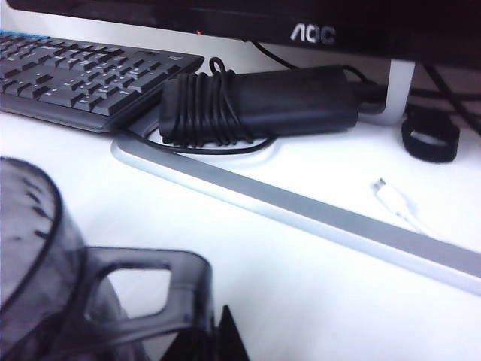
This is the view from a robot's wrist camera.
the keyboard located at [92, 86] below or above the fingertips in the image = above
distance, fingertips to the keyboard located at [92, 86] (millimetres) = 252
